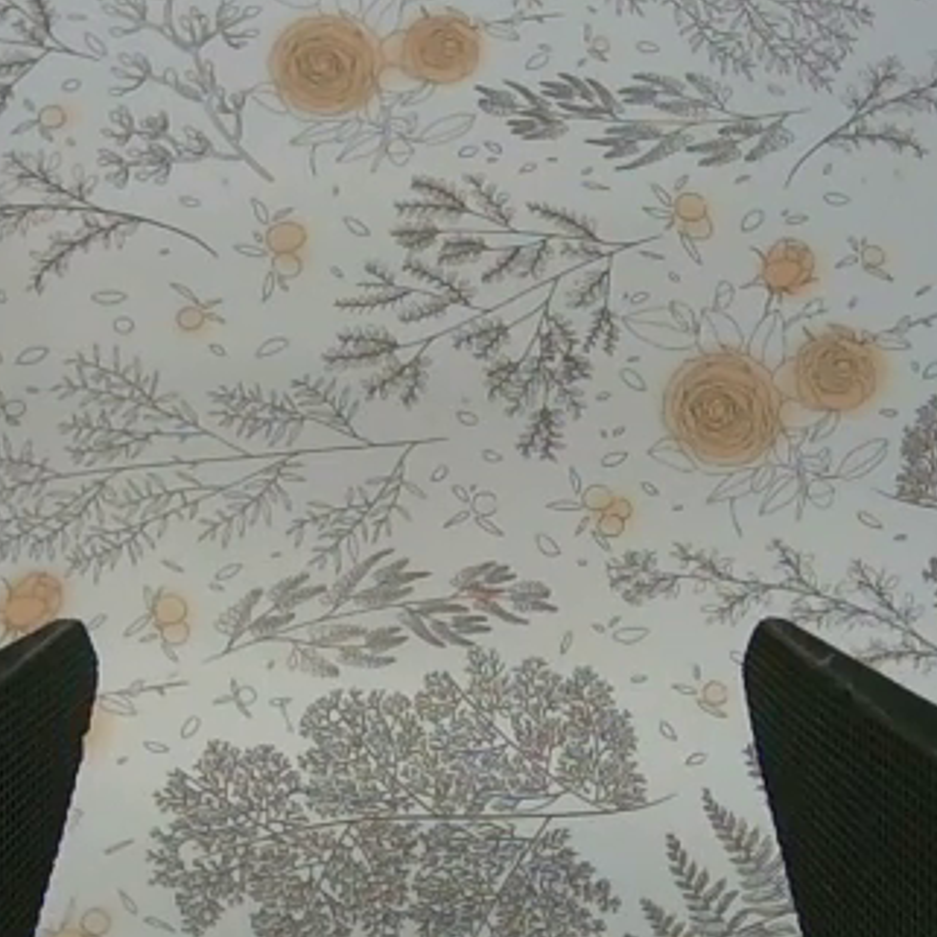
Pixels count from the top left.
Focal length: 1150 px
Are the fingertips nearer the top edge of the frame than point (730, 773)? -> Yes
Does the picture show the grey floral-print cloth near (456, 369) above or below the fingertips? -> Above
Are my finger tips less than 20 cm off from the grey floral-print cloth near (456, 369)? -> No
